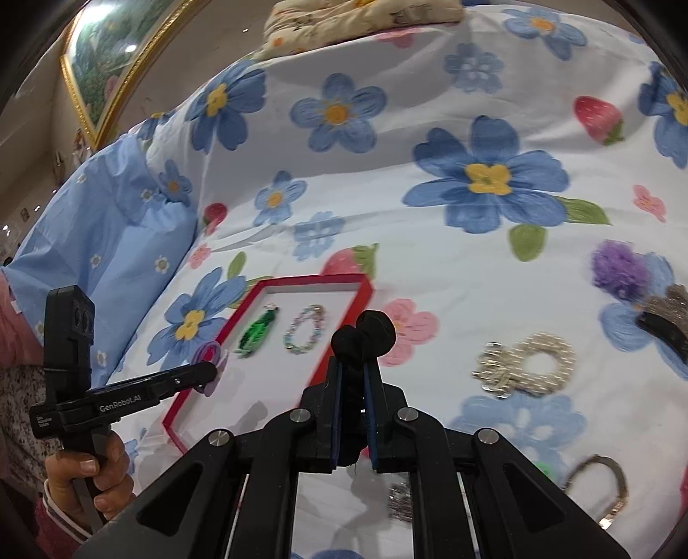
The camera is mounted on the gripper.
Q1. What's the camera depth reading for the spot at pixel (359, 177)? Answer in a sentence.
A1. The depth of the spot at pixel (359, 177) is 0.464m.

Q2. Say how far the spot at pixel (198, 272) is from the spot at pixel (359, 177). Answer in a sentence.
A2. Between the spot at pixel (198, 272) and the spot at pixel (359, 177), the distance is 0.432m.

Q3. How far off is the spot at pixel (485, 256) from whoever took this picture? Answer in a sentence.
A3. From the viewpoint of this photo, the spot at pixel (485, 256) is 0.273m away.

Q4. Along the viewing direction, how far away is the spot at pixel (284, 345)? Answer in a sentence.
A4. From the viewpoint of this photo, the spot at pixel (284, 345) is 0.324m away.

